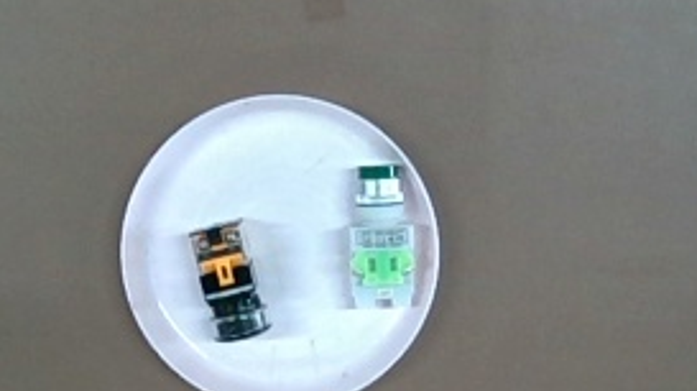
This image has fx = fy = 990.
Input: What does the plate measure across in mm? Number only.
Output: 186
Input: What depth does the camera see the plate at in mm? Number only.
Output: 584
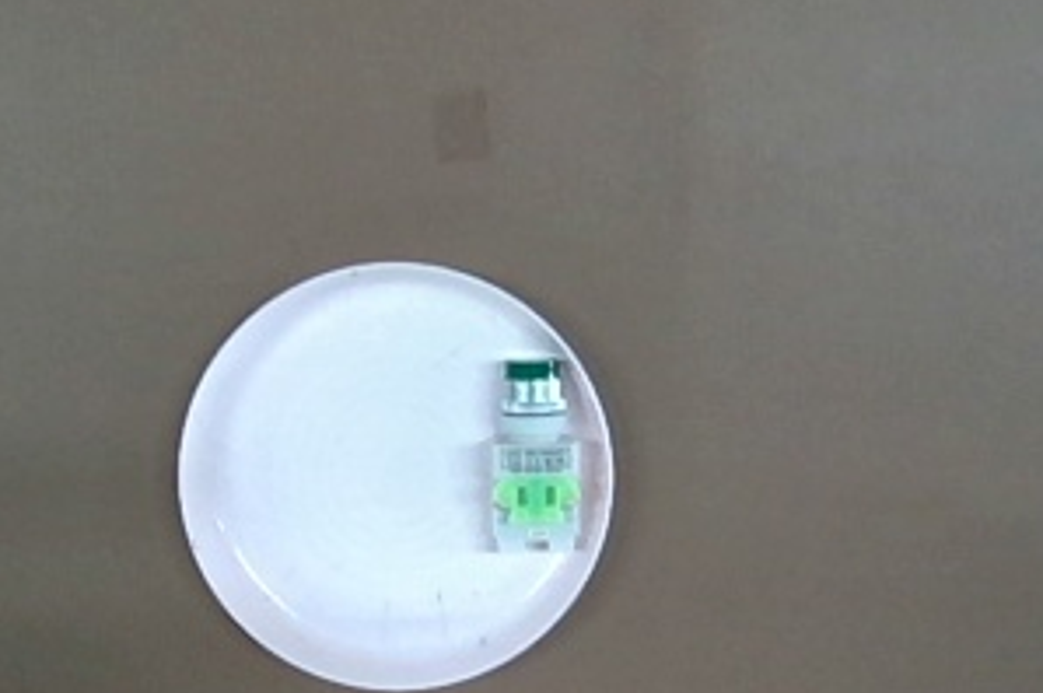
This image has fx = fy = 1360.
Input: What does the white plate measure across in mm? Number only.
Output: 188
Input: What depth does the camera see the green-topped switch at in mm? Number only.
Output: 568
